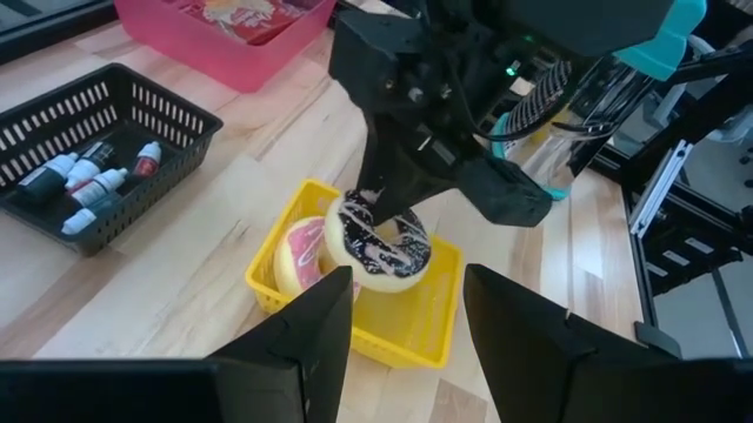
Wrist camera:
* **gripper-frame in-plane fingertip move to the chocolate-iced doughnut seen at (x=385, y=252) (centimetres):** left: 0.7, then down: 5.5
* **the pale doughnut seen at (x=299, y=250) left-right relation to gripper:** left
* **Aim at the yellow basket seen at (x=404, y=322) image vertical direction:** down
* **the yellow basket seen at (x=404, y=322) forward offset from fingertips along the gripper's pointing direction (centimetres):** 19.1
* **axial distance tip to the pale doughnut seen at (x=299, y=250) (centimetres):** 15.8
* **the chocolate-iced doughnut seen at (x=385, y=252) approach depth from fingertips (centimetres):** 13.6
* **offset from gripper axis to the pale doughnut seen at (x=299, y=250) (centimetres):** left: 6.9, then down: 6.5
